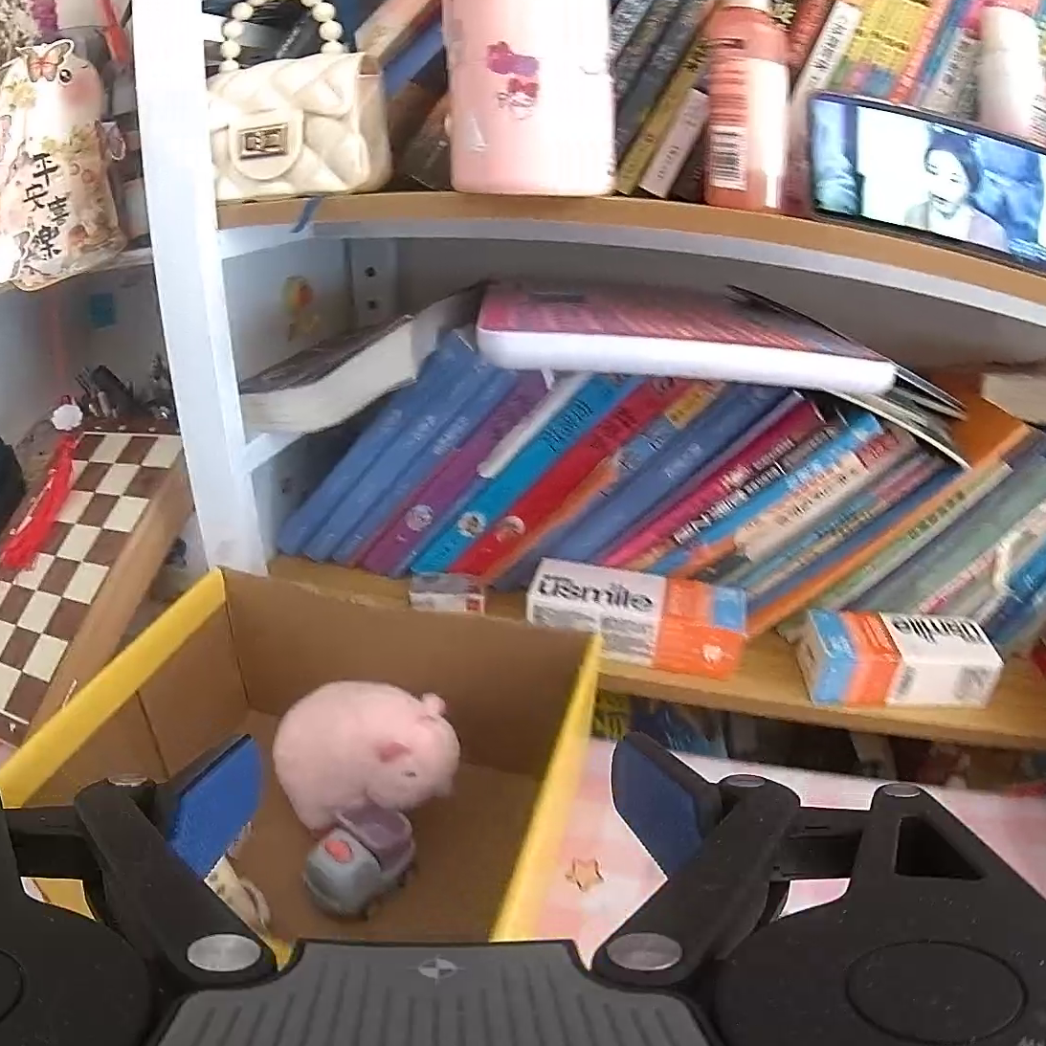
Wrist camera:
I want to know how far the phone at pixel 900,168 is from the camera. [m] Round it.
0.26 metres.
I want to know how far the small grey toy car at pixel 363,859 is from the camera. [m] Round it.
0.34 metres.
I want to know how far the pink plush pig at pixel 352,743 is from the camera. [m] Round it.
0.37 metres.
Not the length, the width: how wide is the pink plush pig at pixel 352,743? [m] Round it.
0.07 metres.
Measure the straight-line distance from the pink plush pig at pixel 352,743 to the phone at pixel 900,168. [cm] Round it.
42 centimetres.
